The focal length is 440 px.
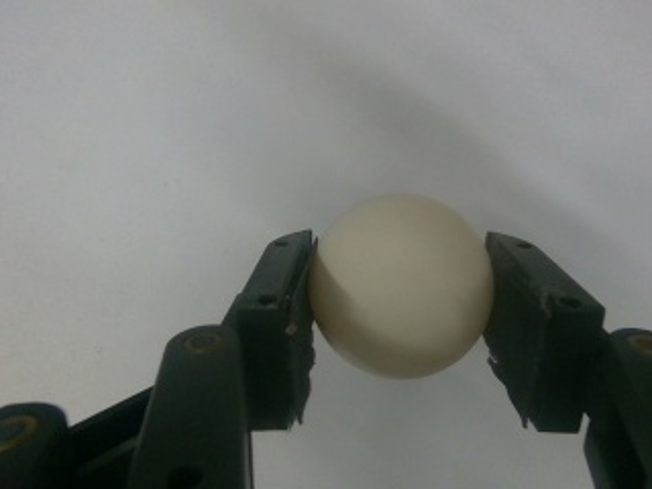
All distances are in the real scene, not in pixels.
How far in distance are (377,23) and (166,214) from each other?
11.8 cm

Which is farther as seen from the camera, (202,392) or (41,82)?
(41,82)

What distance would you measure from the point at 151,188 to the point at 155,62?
0.052 metres

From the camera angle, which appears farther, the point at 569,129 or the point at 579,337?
the point at 569,129

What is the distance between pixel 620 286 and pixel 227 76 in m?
0.186

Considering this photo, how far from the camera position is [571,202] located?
0.592 ft

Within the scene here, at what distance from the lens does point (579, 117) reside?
18.3 centimetres

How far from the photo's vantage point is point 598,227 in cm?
18.0

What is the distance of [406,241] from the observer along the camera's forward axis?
7.7 cm

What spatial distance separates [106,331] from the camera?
7.01 inches

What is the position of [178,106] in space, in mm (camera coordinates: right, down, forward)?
(-60, -56, 184)

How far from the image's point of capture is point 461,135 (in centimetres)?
18.2

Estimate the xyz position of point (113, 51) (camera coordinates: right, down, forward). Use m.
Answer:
(-0.086, -0.079, 0.185)

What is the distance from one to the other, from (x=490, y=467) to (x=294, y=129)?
159 millimetres

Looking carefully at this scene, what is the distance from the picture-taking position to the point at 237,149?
0.182 meters

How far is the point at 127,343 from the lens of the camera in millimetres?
178

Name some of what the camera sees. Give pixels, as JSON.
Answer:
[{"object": "ball", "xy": [402, 286]}]
